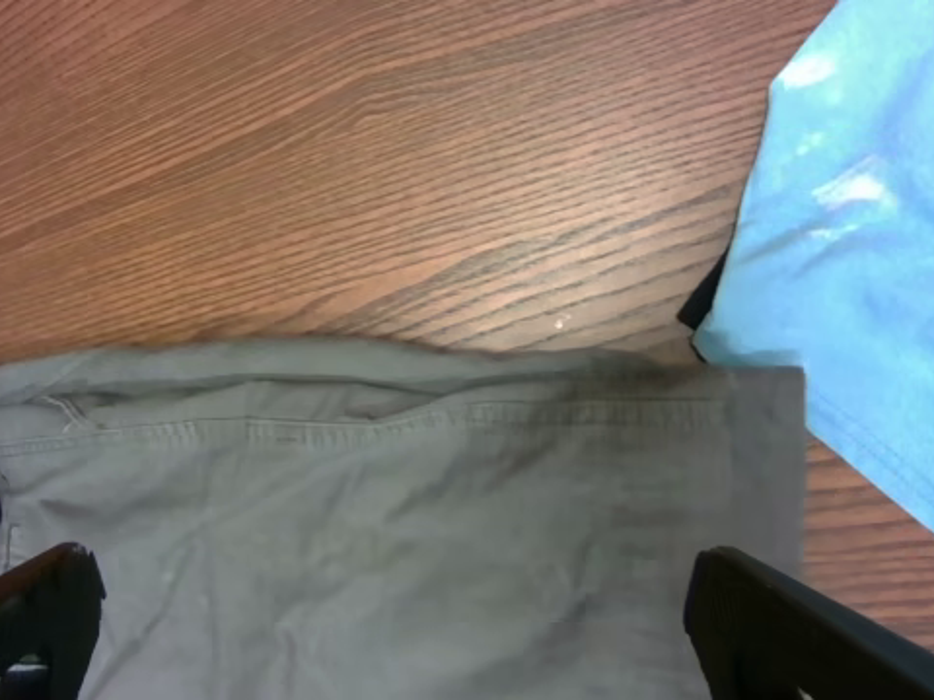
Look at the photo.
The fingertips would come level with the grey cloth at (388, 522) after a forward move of 0.186 m.
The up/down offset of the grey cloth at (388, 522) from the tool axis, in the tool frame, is 0.145 m down.
